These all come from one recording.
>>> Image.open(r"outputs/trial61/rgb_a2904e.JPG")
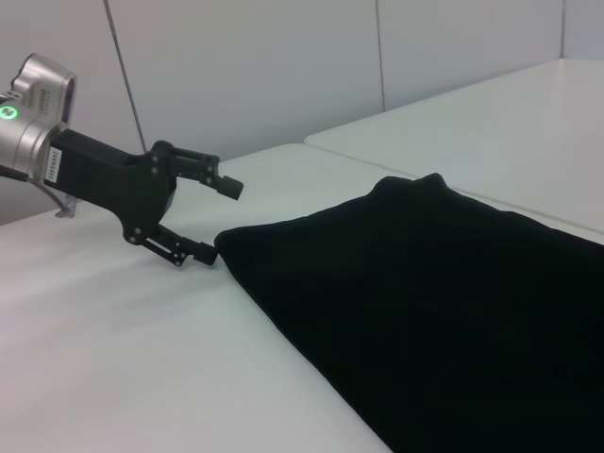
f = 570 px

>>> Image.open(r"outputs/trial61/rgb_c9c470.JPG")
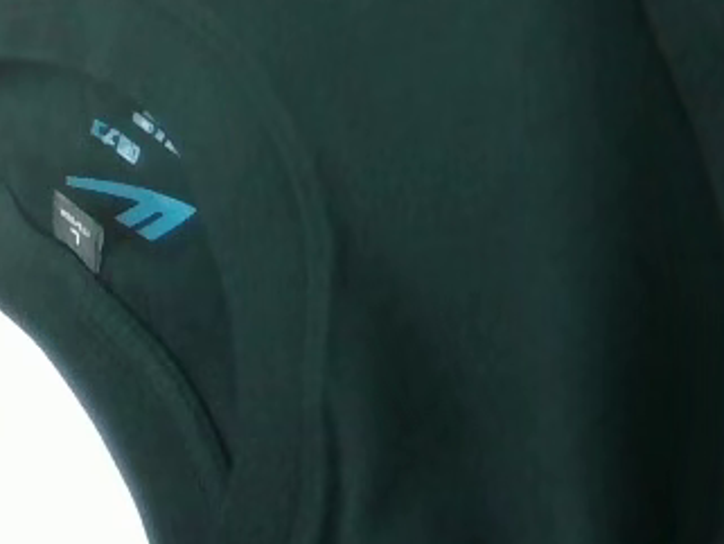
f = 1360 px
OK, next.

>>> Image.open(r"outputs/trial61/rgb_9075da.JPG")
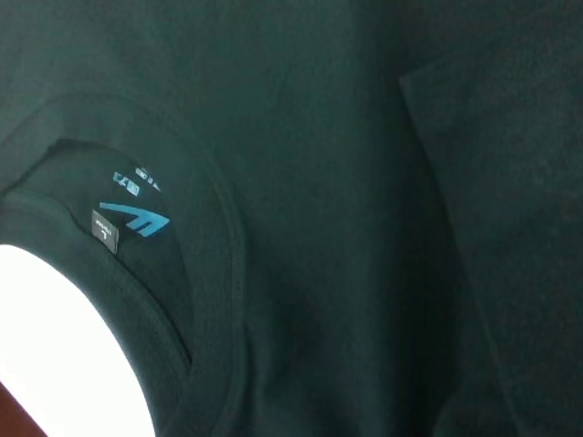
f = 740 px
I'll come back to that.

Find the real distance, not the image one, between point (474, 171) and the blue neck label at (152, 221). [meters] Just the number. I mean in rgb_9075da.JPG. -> 0.139
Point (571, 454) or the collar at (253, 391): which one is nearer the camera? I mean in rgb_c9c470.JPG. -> point (571, 454)
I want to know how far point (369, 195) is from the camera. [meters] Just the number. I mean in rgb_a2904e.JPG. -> 0.589
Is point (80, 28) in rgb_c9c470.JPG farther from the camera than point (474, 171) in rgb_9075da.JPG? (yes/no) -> yes
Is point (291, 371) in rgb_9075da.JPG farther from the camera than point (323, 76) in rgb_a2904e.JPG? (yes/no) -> no
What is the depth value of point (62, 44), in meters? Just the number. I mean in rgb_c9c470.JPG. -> 0.326
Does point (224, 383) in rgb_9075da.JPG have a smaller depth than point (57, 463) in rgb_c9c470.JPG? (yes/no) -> yes
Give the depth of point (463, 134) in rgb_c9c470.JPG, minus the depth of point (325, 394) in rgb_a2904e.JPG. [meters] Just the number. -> -0.068
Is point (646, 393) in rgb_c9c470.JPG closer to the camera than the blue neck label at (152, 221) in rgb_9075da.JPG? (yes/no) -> yes
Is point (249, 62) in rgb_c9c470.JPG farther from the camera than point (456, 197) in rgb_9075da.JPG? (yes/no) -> yes
